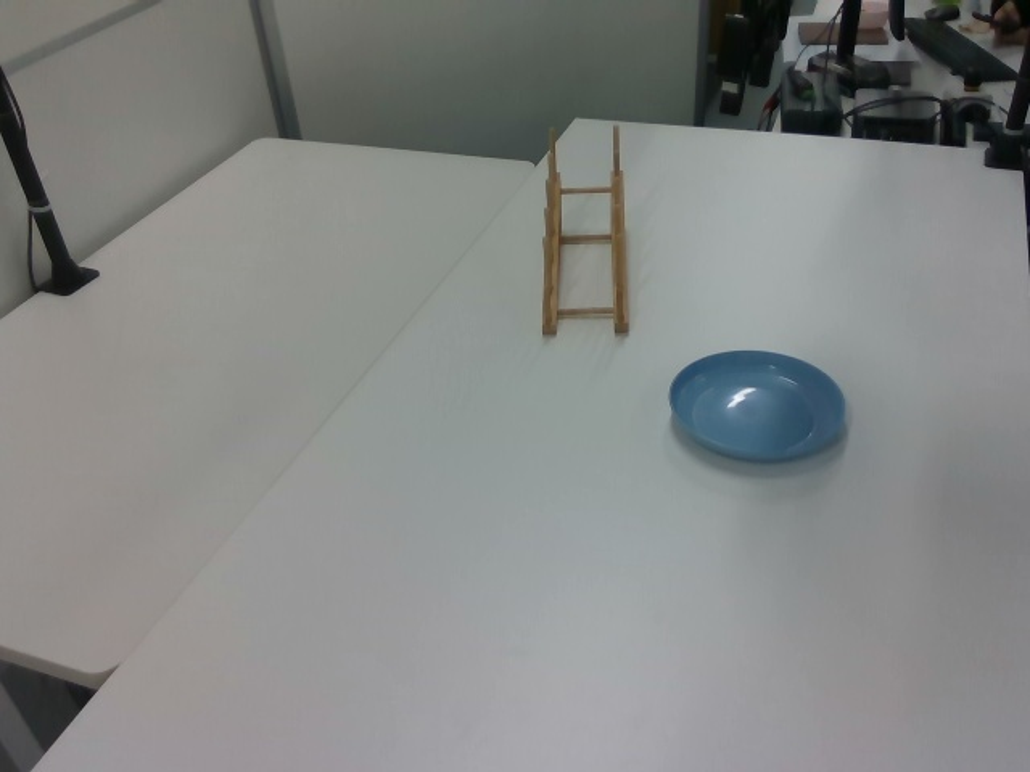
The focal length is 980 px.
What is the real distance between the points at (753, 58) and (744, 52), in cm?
3.2
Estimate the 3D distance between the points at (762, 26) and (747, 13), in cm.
2.4
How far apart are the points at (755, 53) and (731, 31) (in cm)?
4.3
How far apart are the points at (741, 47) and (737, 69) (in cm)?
2.2
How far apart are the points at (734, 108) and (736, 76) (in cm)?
4.4
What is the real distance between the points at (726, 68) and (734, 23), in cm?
4.4
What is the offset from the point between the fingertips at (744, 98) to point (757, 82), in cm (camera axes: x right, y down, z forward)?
2.1, -2.6, 2.8
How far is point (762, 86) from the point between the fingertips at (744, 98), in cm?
4.4
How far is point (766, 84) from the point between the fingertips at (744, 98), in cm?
4.5
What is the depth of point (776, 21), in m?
1.01
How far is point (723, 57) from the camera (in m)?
0.97
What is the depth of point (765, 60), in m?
1.07
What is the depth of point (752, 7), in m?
0.97
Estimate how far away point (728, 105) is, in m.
1.02
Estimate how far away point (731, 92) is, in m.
1.01
